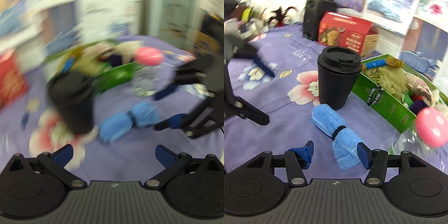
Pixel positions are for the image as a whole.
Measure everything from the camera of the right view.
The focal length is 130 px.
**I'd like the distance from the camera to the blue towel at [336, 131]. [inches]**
8.7

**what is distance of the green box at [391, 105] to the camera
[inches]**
10.9

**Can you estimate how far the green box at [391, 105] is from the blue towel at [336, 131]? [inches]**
5.8

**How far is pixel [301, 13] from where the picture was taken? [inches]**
25.5

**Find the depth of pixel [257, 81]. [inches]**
12.8

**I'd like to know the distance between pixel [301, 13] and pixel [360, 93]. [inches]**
29.3

